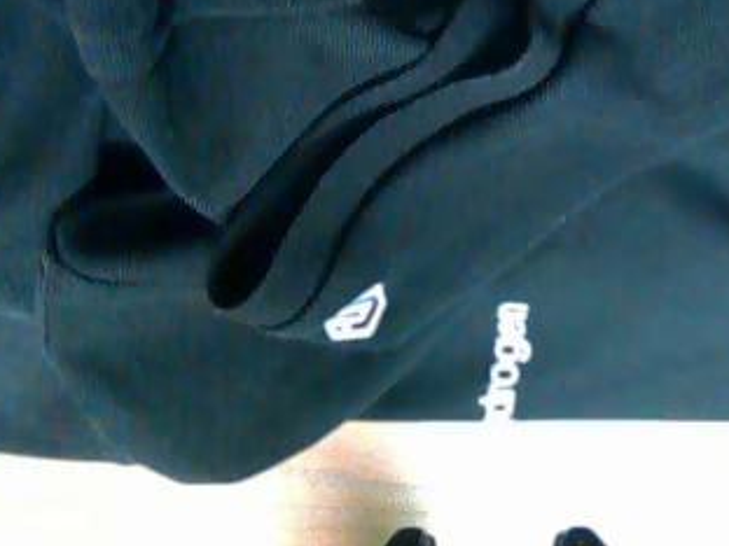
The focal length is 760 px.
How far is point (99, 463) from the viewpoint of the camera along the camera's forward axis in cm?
28.2

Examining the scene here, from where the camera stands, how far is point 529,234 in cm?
19.2

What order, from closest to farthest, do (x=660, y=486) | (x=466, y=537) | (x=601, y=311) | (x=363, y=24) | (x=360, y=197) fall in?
(x=363, y=24) → (x=360, y=197) → (x=601, y=311) → (x=660, y=486) → (x=466, y=537)

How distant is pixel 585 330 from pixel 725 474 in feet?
0.377

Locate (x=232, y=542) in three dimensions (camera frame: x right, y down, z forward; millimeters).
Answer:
(-54, 114, 329)

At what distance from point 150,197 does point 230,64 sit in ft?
0.181

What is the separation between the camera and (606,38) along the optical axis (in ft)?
0.513

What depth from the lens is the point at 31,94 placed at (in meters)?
0.185

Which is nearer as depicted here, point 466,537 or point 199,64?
point 199,64

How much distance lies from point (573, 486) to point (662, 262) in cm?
12.5

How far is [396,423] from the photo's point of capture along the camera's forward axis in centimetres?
27.9

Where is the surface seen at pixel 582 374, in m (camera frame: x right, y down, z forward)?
(0.072, 0.033, 0.241)

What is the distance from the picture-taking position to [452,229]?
7.40 inches

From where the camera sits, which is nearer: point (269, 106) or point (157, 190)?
point (269, 106)

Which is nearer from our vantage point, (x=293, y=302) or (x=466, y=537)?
(x=293, y=302)

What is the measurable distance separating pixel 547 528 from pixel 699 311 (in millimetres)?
137

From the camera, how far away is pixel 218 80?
0.515ft

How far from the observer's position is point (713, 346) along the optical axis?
0.752 feet

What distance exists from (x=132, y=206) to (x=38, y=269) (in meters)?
0.030

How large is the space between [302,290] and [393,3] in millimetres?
69

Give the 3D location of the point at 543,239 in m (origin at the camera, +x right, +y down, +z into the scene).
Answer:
(0.047, -0.009, 0.195)

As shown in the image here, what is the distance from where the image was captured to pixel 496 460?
288 mm

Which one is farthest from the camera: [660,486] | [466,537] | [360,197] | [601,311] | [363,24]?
[466,537]
